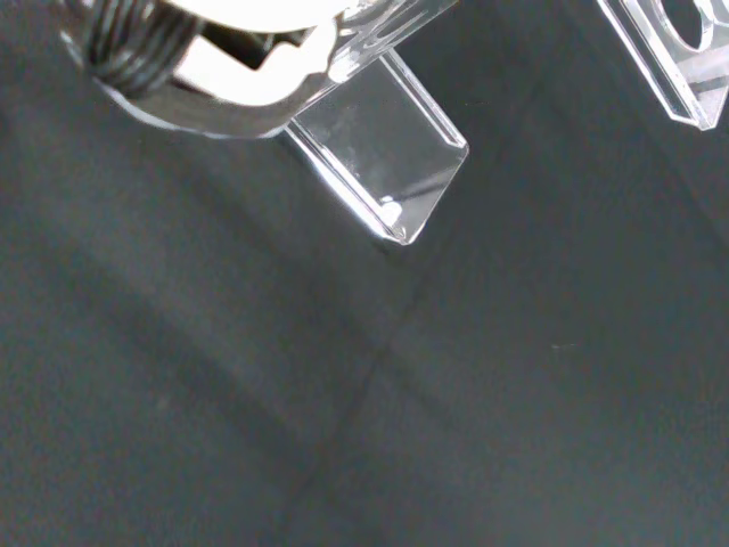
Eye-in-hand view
From this vantage point, how far off is the spot at pixel (x=456, y=54) (centimetres)?
About 46.8 cm.
I'd like the distance from the camera to the spot at pixel (x=240, y=236). [centimetres]
I'd estimate 34.6 cm.
What's the distance to the spot at pixel (x=177, y=490) from the camera position (centimetres)?
I'd say 30.6 cm.
How far into the scene is the spot at pixel (x=281, y=484), counting from the camera (centimetres)?
About 33.7 cm.
